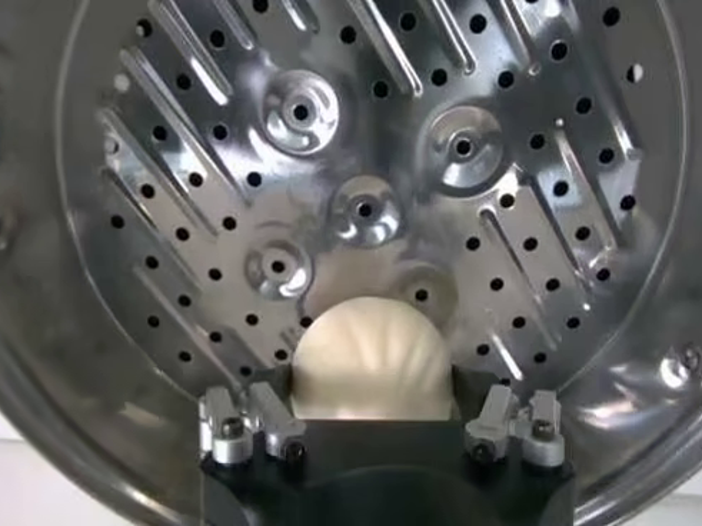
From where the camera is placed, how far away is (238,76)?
0.196 m

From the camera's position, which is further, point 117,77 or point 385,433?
point 117,77

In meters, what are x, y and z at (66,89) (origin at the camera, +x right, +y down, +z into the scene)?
(-0.117, -0.071, 0.191)

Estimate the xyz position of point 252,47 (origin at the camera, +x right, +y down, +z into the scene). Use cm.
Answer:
(-4.1, -8.8, 19.2)

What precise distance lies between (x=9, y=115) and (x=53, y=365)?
0.321ft

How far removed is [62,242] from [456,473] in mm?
189

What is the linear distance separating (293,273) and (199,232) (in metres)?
0.049

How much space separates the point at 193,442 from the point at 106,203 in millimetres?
119

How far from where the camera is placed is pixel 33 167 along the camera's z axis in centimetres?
18.9

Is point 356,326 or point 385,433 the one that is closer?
point 385,433

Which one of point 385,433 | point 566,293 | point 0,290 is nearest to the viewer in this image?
point 385,433

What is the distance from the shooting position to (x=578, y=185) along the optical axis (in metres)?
0.208

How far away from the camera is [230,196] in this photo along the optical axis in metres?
0.215

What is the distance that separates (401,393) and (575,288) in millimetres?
99

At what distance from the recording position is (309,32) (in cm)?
18.9

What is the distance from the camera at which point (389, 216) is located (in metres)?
0.216

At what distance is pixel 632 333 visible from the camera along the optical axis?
219 millimetres

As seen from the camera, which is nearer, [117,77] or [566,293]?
[117,77]

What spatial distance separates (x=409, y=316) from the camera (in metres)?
0.231

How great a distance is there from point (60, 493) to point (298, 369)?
0.337 metres

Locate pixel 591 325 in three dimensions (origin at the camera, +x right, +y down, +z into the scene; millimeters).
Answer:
(118, 31, 230)

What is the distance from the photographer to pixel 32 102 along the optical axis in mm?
181

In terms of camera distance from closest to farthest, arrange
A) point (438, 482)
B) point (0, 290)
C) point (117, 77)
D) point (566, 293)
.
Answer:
point (438, 482)
point (0, 290)
point (117, 77)
point (566, 293)
